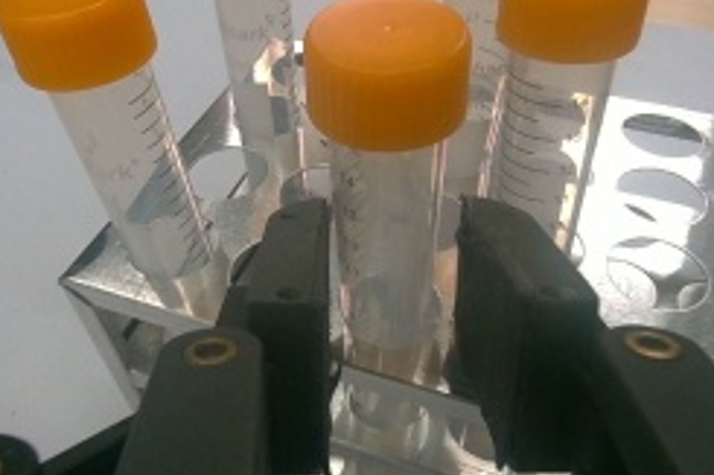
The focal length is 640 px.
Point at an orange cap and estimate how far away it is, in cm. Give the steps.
Position in the image: (74, 18)
Opposite edges: (11, 46), (143, 2)
Span in the image = √((143 - 11)² + (46 - 2)²) = 139 px
Physical span ≈ 1.9 cm
Distance = focal length × physical span / span in the image = 640 × 1.9 / 139 = 8.7 cm
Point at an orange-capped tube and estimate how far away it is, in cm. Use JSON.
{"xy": [386, 53], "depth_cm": 6.7}
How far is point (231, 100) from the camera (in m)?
0.165
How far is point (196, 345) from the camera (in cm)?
7.1
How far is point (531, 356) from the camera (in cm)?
7.6
